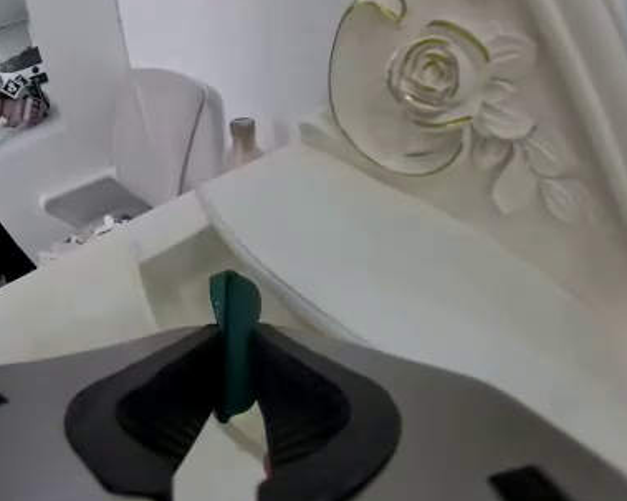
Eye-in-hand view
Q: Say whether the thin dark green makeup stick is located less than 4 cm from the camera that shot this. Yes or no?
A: No
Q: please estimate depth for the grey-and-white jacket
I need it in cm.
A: Not visible
